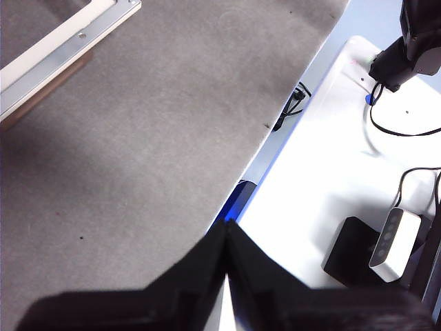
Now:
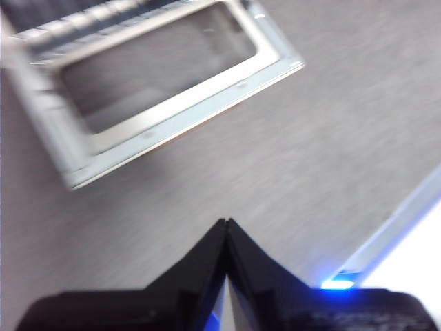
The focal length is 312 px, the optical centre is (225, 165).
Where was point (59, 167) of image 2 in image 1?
out of view
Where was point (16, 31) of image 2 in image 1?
out of view
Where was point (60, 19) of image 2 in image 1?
out of view
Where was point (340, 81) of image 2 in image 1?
[193, 14]
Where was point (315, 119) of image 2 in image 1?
[179, 55]
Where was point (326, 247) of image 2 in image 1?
[218, 168]
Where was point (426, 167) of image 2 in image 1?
[291, 76]
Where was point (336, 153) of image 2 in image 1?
[207, 82]
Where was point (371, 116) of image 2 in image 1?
[231, 41]
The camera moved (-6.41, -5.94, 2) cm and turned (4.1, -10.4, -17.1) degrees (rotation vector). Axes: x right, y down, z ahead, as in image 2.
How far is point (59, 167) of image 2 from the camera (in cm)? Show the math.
Same point in image 1: out of view, so can't triangulate
Depth by eye: about 34.4 cm
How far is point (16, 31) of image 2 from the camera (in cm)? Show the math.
Same point in image 1: out of view, so can't triangulate
Depth by eye: about 29.9 cm
